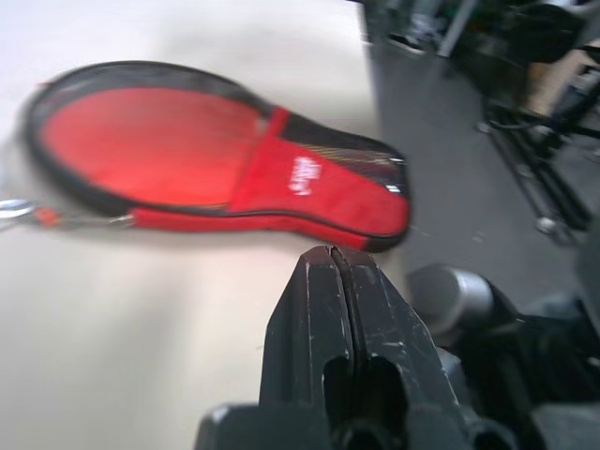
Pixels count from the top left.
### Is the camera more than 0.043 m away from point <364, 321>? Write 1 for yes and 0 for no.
1

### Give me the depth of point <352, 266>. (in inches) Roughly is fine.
3 in from the camera.

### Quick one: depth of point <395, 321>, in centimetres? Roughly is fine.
Point <395, 321> sits about 7 cm away.

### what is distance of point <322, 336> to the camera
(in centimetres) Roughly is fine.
Roughly 6 cm.

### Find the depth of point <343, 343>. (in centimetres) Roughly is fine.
Somewhere near 6 cm.

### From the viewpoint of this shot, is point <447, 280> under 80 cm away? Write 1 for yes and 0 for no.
1

